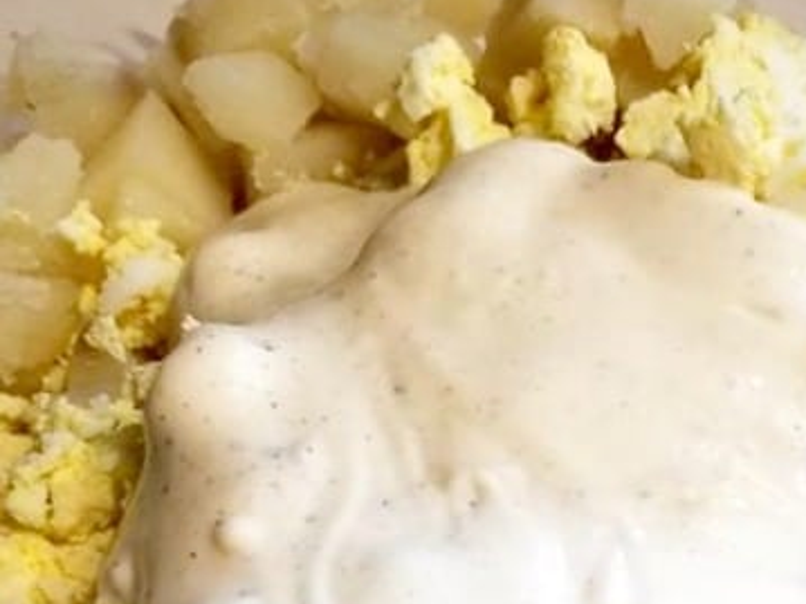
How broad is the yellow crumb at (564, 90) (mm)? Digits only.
12

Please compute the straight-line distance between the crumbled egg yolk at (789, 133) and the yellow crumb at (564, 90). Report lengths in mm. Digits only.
29

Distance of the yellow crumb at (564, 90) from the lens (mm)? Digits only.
411

